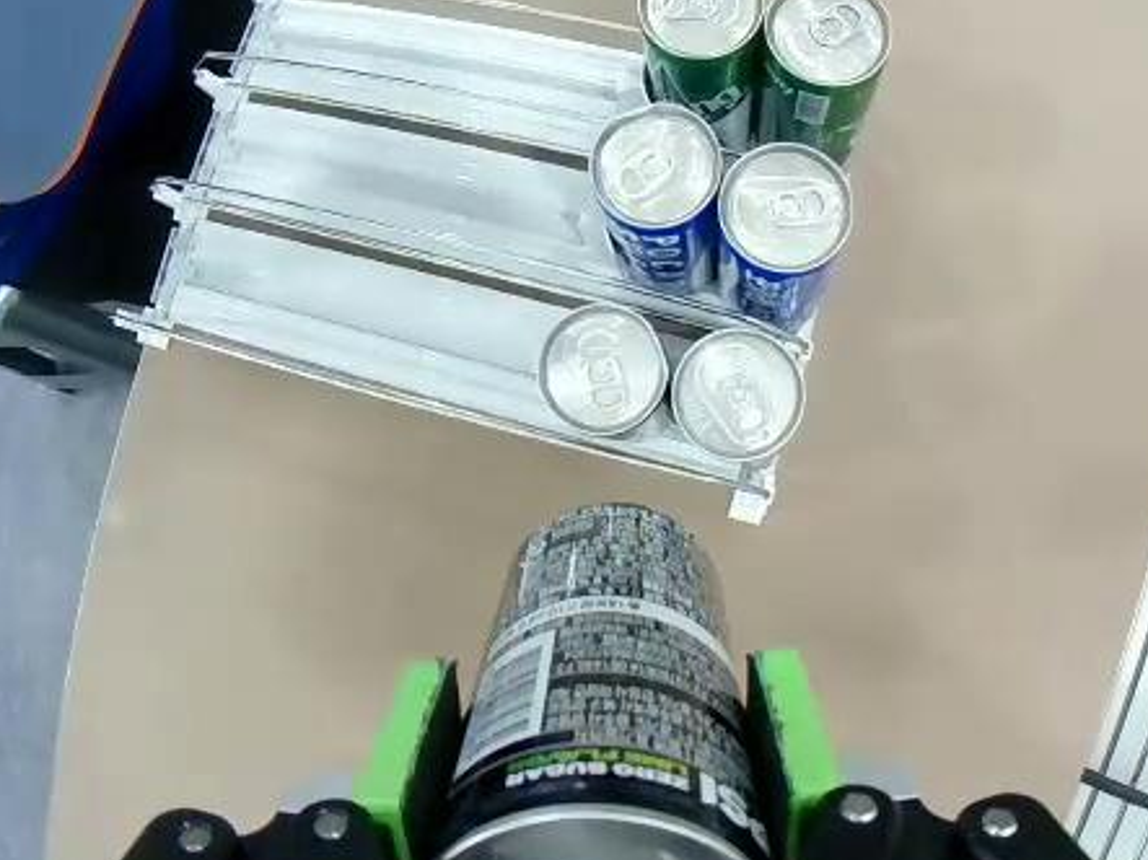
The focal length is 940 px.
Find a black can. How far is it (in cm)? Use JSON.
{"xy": [605, 744], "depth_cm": 11.3}
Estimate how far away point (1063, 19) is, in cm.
47.6
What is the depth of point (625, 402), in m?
0.364
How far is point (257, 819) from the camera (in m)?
0.495
